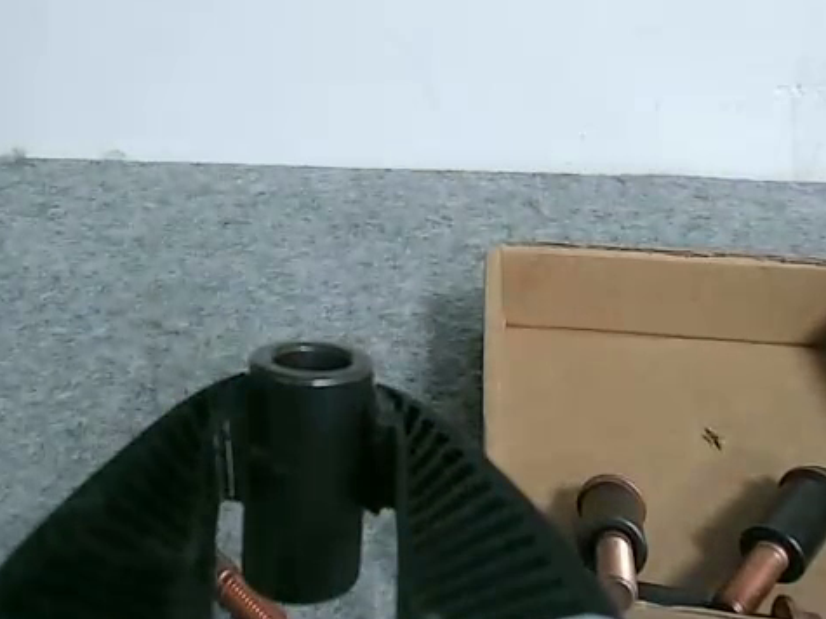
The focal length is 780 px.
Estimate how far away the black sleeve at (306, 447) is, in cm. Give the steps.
Physical size ≈ 4.1 cm
Edge pixels: (306, 341), (306, 604)
Size in the image = 604 - 341 = 263 px
Distance from the camera = focal length · physical size / size in the image = 780 · 4.1 / 263 = 12.2 cm
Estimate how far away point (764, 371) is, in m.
0.310
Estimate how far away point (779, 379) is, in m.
0.306
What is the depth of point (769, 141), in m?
0.443
